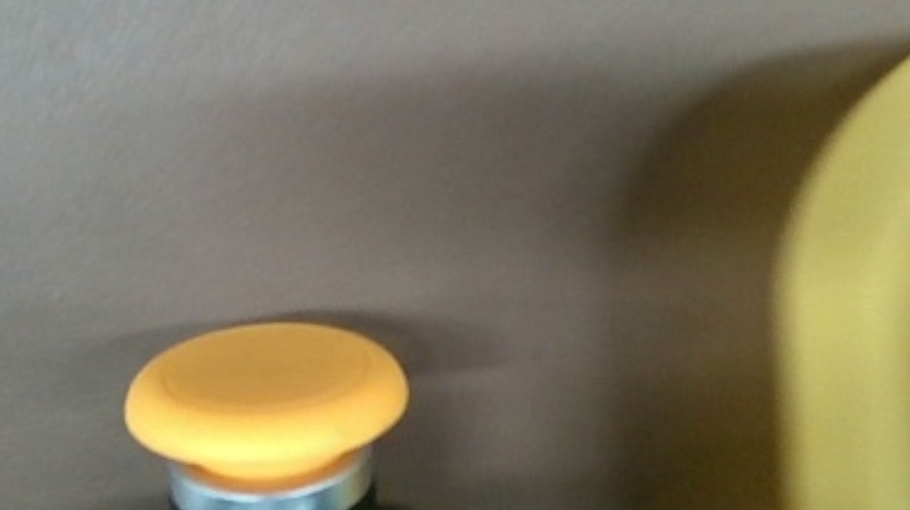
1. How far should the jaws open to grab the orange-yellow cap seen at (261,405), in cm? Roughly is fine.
4 centimeters.
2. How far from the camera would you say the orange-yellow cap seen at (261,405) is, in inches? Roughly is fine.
5 inches.
